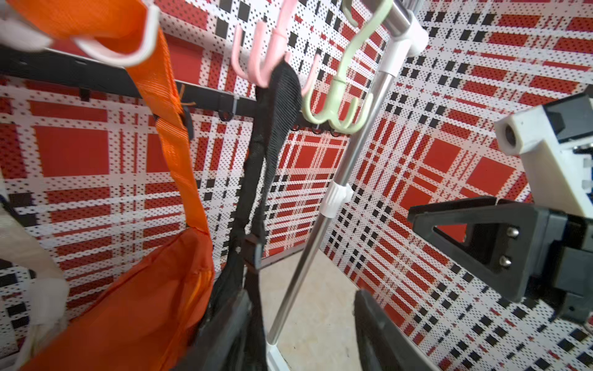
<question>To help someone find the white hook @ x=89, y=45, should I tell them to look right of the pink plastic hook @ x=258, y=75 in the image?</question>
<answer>No</answer>
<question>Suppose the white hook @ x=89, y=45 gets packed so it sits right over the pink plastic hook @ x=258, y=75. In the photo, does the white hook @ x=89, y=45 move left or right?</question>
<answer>Right</answer>
